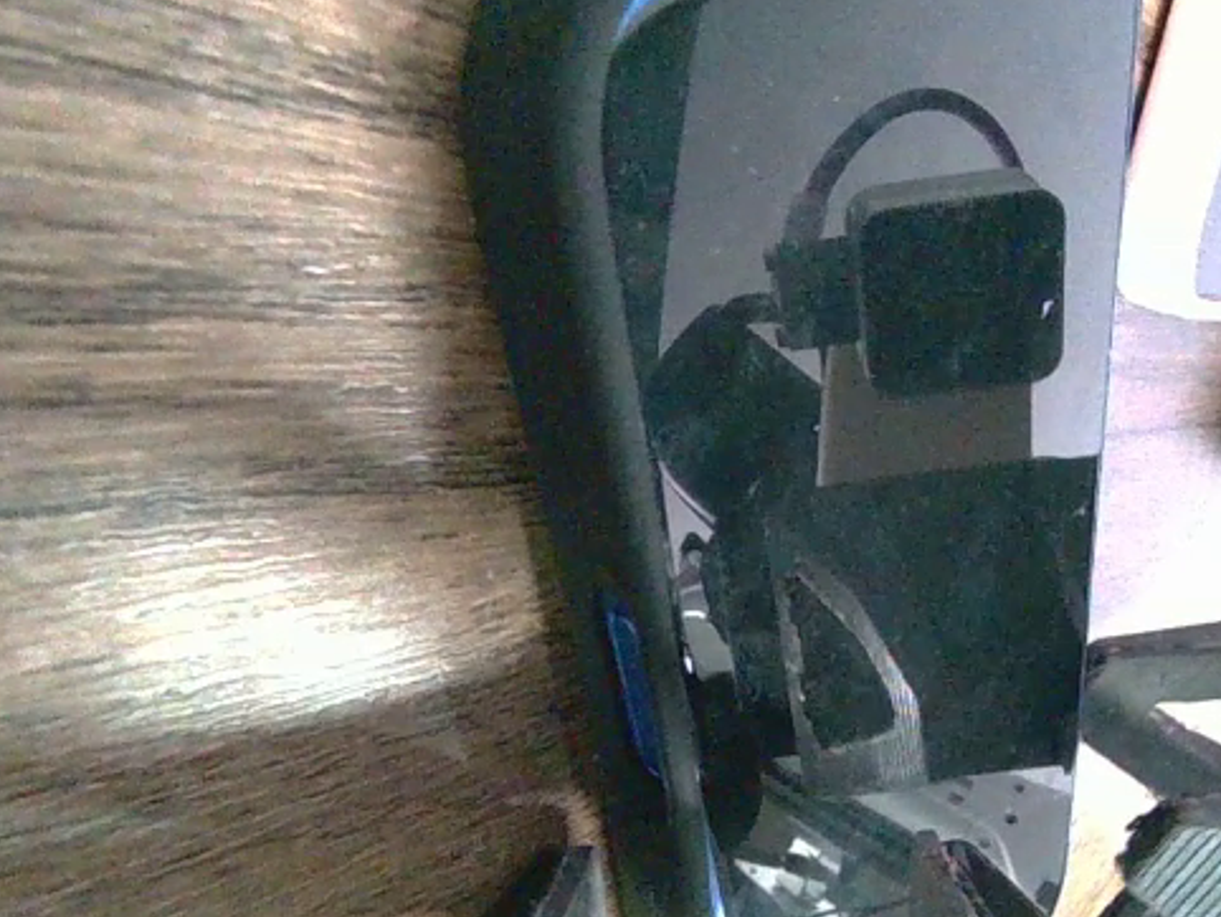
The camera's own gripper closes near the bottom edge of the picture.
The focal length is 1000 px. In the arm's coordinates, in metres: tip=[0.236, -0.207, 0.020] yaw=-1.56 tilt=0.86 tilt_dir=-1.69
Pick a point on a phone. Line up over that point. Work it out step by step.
Phone: pixel (799, 176)
Where the gripper would land: (756, 902)
Offset right in the picture: about 0.008 m
Offset up in the picture: about 0.066 m
Picture right, in the arm's axes = (cos(yaw), sin(yaw)) = (cos(-1.56), sin(-1.56)) = (0.011, -1.000)
Picture up, in the arm's axes = (-sin(yaw), cos(yaw)) = (1.000, 0.011)
Move = offset right * picture right + offset up * picture up = 0.008 * (0.011, -1.000) + 0.066 * (1.000, 0.011) = (0.066, -0.007) m
Target = tip + move = (0.236, -0.207) + (0.066, -0.007) = (0.302, -0.214) m
Distance to move = sqrt(0.066^2 + (-0.007)^2) = 0.066 m
Lined up to begin with (within 0.02 m)? 0.066 >= 0.02, so no
